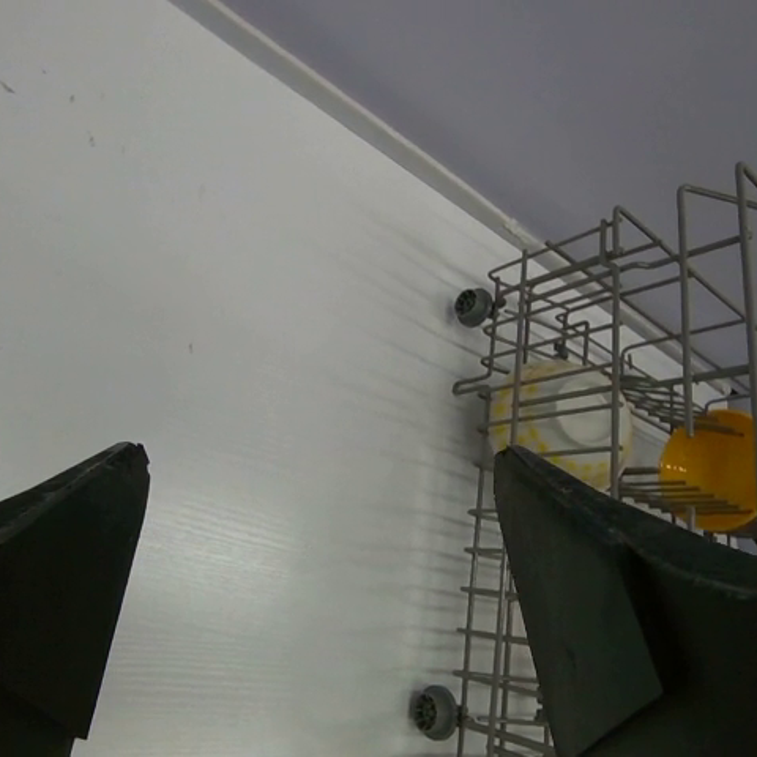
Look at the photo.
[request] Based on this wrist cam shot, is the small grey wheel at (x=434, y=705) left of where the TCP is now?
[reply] No.
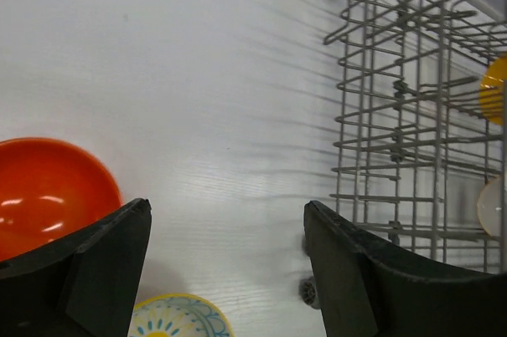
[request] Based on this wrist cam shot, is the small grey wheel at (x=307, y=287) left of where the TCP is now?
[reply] No.
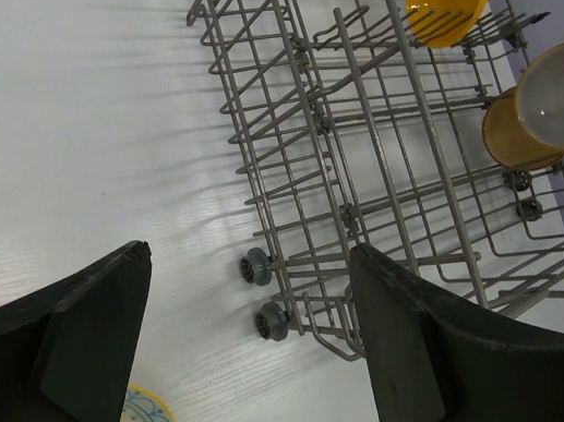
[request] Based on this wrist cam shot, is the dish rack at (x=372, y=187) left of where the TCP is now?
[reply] No.
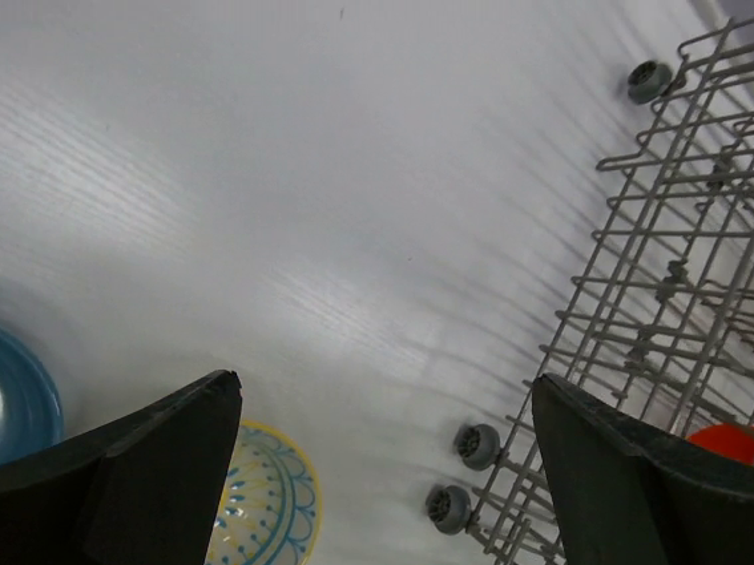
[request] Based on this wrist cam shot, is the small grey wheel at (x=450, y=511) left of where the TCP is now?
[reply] No.
